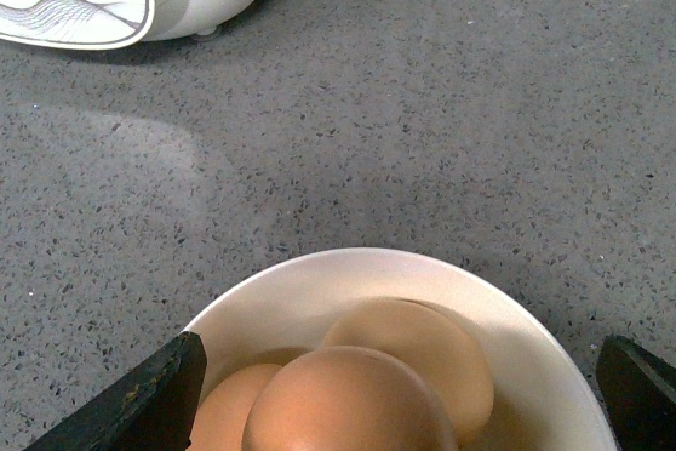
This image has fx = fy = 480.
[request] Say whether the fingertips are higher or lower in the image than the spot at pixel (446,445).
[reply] higher
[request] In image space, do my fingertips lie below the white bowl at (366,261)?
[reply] yes
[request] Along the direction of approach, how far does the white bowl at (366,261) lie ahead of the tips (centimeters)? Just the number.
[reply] 4.1
